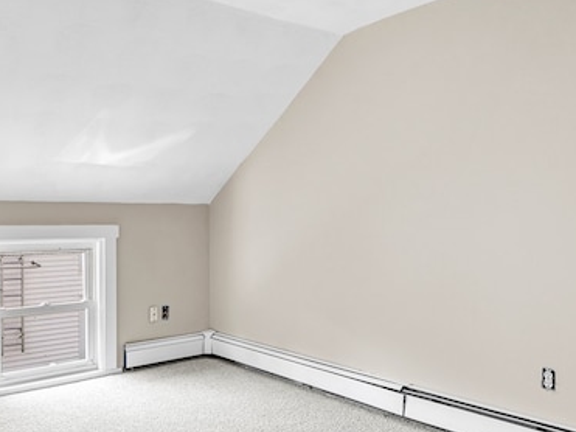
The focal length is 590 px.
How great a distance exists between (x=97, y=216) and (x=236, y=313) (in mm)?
1368

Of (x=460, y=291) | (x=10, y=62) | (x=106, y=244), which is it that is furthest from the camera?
(x=106, y=244)

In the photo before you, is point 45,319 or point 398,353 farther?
point 45,319

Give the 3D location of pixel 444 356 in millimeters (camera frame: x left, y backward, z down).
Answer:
(-858, -3456, 783)

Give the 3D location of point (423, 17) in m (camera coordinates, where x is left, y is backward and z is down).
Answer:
(-0.75, -3.49, -1.12)

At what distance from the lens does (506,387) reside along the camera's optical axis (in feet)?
10.6

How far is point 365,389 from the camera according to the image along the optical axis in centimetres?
378

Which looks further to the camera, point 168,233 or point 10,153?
point 168,233

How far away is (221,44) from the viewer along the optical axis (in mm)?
3393

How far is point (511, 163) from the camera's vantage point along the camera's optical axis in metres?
3.19

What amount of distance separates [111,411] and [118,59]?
2.08 metres

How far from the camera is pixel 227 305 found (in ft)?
16.0

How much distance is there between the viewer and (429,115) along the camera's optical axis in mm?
3502

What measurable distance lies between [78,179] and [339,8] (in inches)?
79.7

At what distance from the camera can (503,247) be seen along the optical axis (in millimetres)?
3212

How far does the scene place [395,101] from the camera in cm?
365

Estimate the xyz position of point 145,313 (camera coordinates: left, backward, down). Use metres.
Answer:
(1.13, -4.56, 0.77)

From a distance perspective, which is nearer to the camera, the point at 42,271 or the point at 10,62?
the point at 10,62

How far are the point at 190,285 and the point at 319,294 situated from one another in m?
1.26

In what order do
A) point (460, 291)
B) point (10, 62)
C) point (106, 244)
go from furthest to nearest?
1. point (106, 244)
2. point (460, 291)
3. point (10, 62)

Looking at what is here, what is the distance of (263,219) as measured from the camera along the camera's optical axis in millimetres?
4535

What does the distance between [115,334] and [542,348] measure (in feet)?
9.30

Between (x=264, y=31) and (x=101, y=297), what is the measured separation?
2262mm
